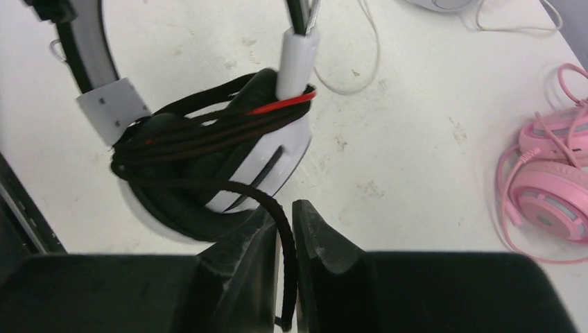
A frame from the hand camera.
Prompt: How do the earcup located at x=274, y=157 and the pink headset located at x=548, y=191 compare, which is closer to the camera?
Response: the earcup

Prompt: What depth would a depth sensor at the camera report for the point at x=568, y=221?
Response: ~31.9 centimetres

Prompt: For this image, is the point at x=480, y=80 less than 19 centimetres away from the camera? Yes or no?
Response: no

